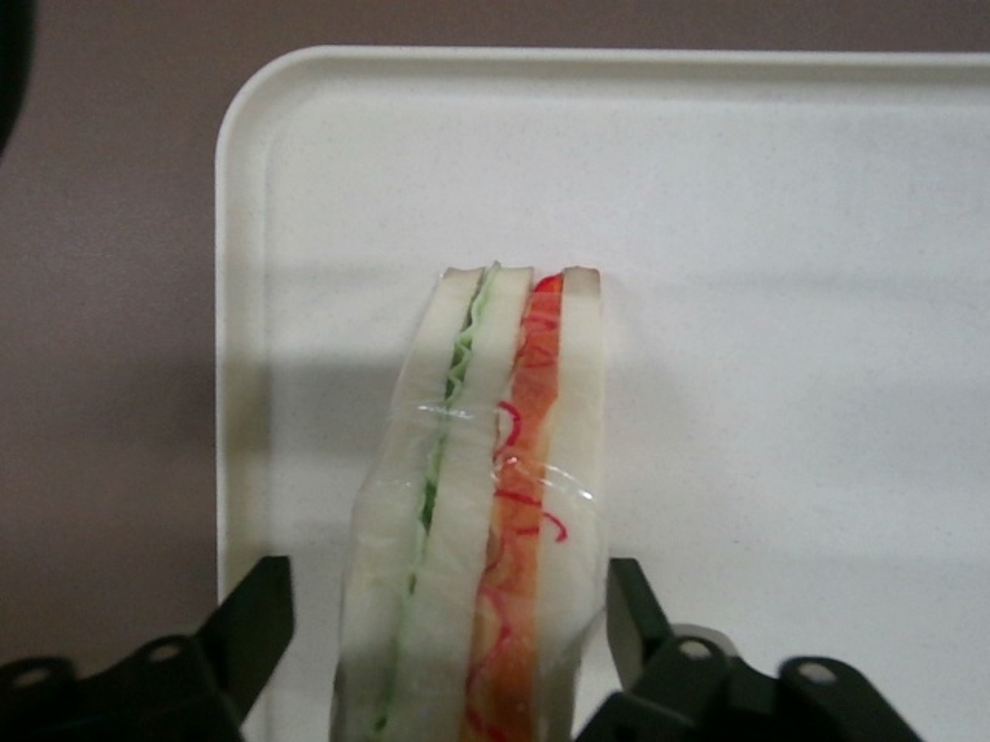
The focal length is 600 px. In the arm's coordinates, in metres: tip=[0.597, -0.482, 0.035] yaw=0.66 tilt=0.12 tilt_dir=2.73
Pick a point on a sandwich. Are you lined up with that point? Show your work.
Sandwich: at (495, 510)
Spot straight below the gripper: (454, 571)
Offset right in the image: about 0.014 m
Offset up in the image: about 0.026 m
Image right, in the arm's axes = (cos(yaw), sin(yaw)) = (cos(0.66), sin(0.66)) = (0.790, 0.613)
Image up, in the arm's axes = (-sin(yaw), cos(yaw)) = (-0.613, 0.790)
Move = offset right * image right + offset up * image up = 0.014 * (0.790, 0.613) + 0.026 * (-0.613, 0.790) = (-0.005, 0.029) m
New position = tip + move = (0.597, -0.482) + (-0.005, 0.029) = (0.592, -0.453) m
Distance to move = sqrt((-0.005)^2 + 0.029^2) = 0.029 m
Lined up (within 0.02 m)? 0.029 >= 0.02, so no
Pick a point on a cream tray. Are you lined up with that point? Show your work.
Cream tray: at (774, 232)
Spot straight below the gripper: (454, 571)
Offset right in the image: about 0.096 m
Offset up in the image: about 0.094 m
Image right, in the arm's axes = (cos(yaw), sin(yaw)) = (cos(0.66), sin(0.66)) = (0.790, 0.613)
Image up, in the arm's axes = (-sin(yaw), cos(yaw)) = (-0.613, 0.790)
Move = offset right * image right + offset up * image up = 0.096 * (0.790, 0.613) + 0.094 * (-0.613, 0.790) = (0.018, 0.133) m
New position = tip + move = (0.597, -0.482) + (0.018, 0.133) = (0.615, -0.349) m
Distance to move = sqrt(0.018^2 + 0.133^2) = 0.134 m
Lined up (within 0.02 m)? 0.134 >= 0.02, so no
